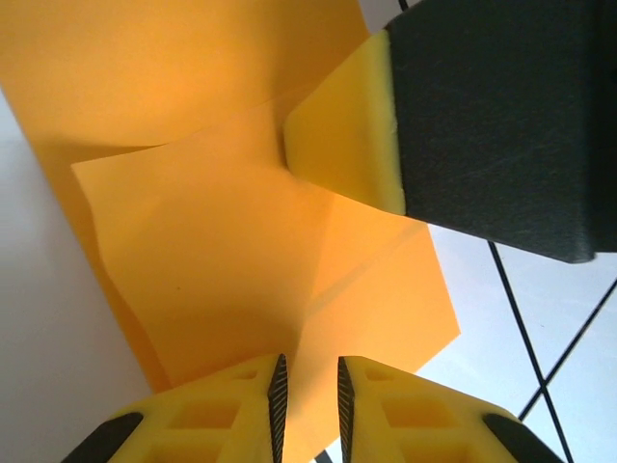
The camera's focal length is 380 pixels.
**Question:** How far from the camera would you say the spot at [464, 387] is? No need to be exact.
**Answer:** approximately 14 cm

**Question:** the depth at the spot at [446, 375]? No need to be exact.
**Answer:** approximately 14 cm

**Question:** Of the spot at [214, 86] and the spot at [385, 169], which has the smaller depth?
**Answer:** the spot at [385, 169]

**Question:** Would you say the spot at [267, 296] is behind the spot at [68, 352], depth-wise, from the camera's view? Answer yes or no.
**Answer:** yes

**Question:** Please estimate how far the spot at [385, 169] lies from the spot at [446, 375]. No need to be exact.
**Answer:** approximately 10 cm

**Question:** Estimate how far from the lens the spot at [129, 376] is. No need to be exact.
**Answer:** approximately 9 cm

